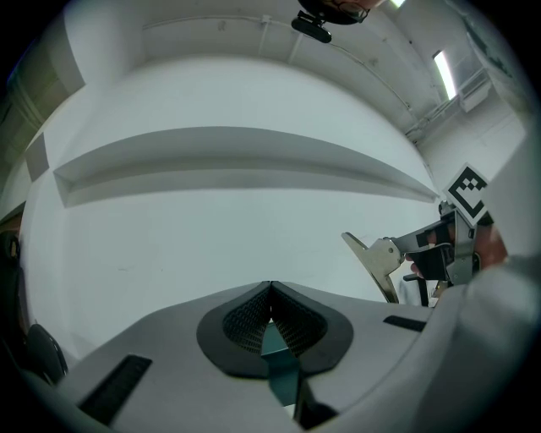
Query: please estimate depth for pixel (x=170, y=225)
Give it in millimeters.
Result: It's about 397 mm away.
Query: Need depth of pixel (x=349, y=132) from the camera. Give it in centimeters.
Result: 60.5 cm, roughly.
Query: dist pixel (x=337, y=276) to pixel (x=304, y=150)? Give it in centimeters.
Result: Estimated: 60.8 cm.
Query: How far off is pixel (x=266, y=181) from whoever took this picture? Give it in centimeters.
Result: The depth is 55.9 cm.
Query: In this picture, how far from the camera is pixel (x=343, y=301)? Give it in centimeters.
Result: I'd say 6.7 cm.
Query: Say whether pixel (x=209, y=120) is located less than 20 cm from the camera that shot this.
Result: no
